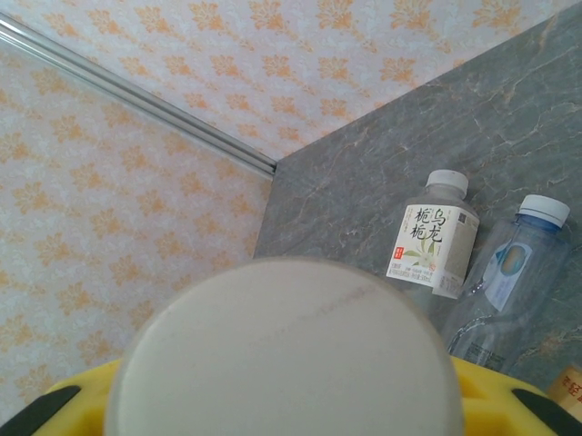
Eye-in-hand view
Next: the point at (40, 409) or the point at (331, 91), which is closer to the camera? point at (40, 409)
Next: the point at (113, 84) or the point at (242, 58), which is closer to the camera? point at (242, 58)
Next: the point at (495, 229) or the point at (77, 178), which is closer to the camera? point at (495, 229)
what is distance of the point at (373, 119) to the camera
I need it in millimeters. Number only. 577
